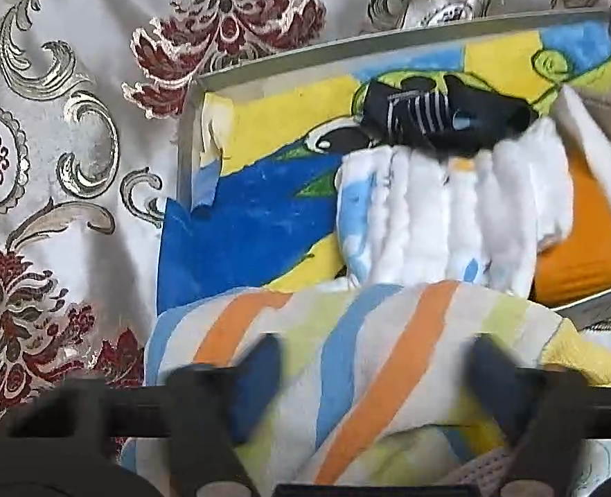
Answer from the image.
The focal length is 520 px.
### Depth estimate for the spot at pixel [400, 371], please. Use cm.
13.3 cm, roughly.

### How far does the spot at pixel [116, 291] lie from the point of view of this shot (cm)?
Depth: 24.3 cm.

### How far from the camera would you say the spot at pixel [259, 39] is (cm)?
Maybe 37.3 cm.

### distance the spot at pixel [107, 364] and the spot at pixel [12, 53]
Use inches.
Around 9.5 in.

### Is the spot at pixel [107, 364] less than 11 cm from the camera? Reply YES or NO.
NO

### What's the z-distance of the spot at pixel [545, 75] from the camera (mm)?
Roughly 336 mm.

